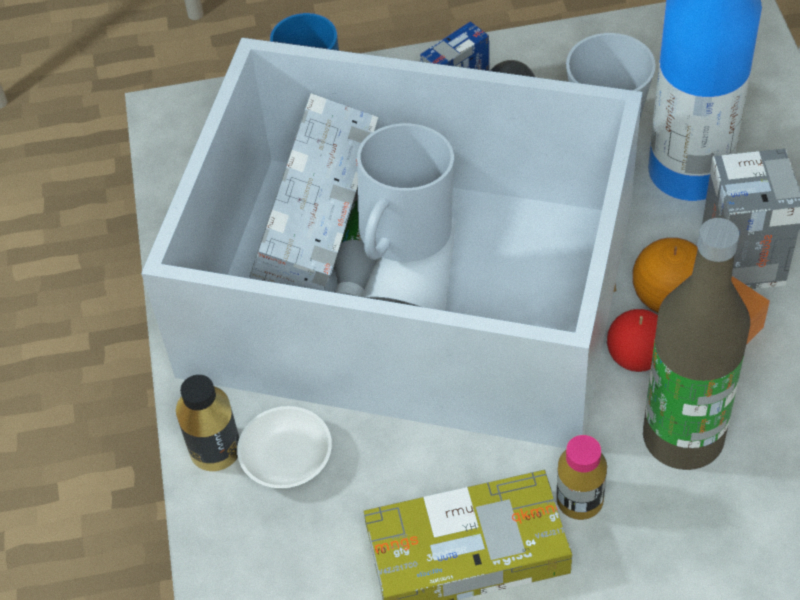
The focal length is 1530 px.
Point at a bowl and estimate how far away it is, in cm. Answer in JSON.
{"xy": [284, 447], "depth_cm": 144.1}
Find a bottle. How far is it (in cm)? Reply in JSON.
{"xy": [581, 478], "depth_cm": 133.0}
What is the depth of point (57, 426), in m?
2.24
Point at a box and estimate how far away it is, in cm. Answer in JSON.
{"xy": [313, 197], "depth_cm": 146.3}
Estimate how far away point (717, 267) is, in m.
1.20
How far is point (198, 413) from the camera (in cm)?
136.9
